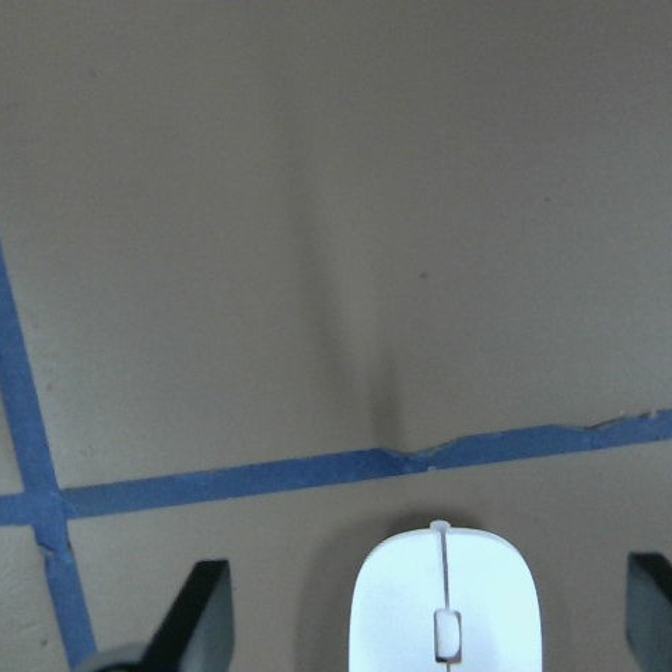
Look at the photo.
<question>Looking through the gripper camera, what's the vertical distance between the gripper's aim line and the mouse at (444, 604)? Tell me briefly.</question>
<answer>Should be 2.2 cm down.</answer>
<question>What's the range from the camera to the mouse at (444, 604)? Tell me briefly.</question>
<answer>Around 18.7 cm.</answer>
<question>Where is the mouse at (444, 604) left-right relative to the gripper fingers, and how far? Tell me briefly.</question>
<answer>0.8 cm to the right.</answer>
